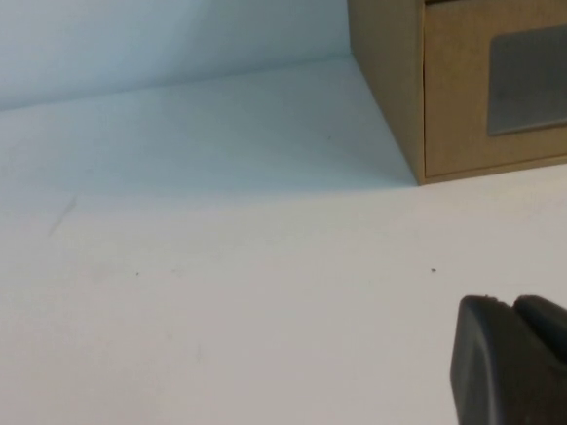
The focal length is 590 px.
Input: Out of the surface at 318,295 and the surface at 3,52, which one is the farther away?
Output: Between the surface at 3,52 and the surface at 318,295, the one that lies farther from the camera is the surface at 3,52.
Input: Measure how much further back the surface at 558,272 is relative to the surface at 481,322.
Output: Measured from the camera, the surface at 558,272 sits behind the surface at 481,322 by 10.4in.
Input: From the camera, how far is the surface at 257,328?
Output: The photo places the surface at 257,328 at a depth of 14.0in.
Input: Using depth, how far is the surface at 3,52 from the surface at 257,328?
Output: The surface at 3,52 and the surface at 257,328 sit about 20.6in from each other.
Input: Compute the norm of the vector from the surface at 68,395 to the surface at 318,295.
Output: The surface at 318,295 lies at a distance from the surface at 68,395 of about 6.1in.
